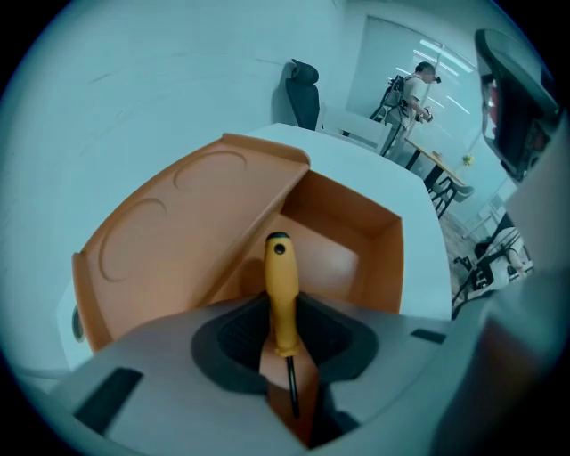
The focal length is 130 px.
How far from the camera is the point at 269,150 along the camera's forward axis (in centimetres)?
14.9

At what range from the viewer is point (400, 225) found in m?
0.117

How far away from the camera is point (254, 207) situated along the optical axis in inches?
4.08

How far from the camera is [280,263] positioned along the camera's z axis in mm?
104

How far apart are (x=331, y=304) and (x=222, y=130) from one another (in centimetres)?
76.6

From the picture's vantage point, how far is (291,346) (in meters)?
0.089

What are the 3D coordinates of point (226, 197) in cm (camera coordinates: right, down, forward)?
(-4.8, -2.6, 10.9)

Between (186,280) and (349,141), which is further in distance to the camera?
(349,141)

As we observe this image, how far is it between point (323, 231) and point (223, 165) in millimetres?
140

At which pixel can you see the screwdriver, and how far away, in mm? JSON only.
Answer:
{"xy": [281, 294], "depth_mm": 98}

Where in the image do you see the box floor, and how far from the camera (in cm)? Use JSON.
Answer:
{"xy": [321, 254], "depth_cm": 14.5}

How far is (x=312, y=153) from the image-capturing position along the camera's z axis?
1.058ft

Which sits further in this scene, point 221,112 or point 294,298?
point 221,112

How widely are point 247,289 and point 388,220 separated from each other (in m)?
0.170

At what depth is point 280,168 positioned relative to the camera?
0.135 meters

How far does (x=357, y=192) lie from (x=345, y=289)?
0.103 metres

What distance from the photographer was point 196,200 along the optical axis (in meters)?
0.104

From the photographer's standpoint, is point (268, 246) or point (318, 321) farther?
point (268, 246)

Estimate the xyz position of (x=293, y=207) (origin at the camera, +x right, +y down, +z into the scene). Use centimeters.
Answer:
(1.4, -2.7, 18.0)
